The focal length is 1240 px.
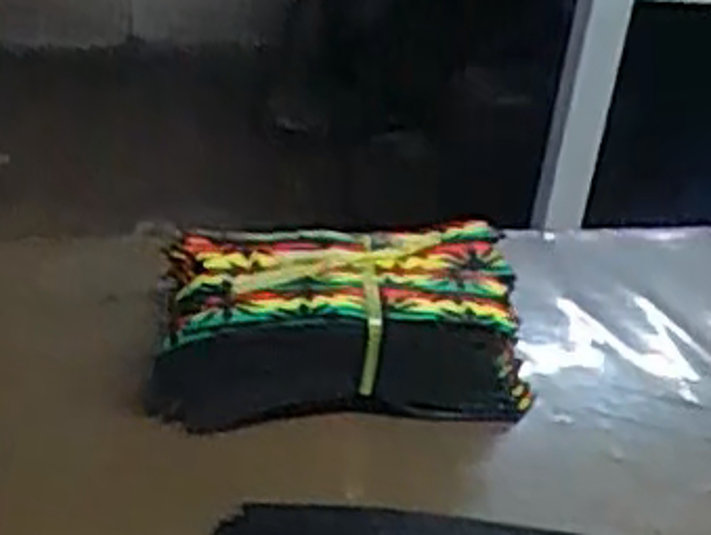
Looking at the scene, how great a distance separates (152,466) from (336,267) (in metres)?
0.148

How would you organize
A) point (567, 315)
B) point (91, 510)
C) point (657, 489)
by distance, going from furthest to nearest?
point (567, 315) → point (657, 489) → point (91, 510)

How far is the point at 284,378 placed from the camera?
0.633m

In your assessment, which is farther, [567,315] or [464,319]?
[567,315]

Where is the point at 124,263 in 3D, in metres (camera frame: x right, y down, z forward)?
(-0.140, -0.002, 0.747)

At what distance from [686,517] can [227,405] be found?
241 millimetres

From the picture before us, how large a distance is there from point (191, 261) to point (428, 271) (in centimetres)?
13.1

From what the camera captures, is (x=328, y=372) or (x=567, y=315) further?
(x=567, y=315)

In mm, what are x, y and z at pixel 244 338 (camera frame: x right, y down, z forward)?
(-57, 37, 632)

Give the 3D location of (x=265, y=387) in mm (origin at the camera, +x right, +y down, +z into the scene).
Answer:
(-46, 62, 633)

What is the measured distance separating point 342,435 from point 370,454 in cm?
1.8

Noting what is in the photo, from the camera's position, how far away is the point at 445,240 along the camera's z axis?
698 millimetres

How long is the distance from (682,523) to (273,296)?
0.237 metres

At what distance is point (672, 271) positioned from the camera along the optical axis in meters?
0.829

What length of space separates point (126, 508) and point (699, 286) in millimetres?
437

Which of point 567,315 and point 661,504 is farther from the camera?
point 567,315

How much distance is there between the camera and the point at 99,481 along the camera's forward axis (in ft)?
1.983

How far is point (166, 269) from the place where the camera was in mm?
722

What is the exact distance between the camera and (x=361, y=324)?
63.1 centimetres

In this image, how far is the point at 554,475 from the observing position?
2.075 ft

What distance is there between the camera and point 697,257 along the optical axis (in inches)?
33.41

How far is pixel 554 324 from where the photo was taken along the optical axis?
0.823 m

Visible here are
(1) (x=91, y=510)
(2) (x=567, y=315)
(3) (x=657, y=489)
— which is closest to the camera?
(1) (x=91, y=510)
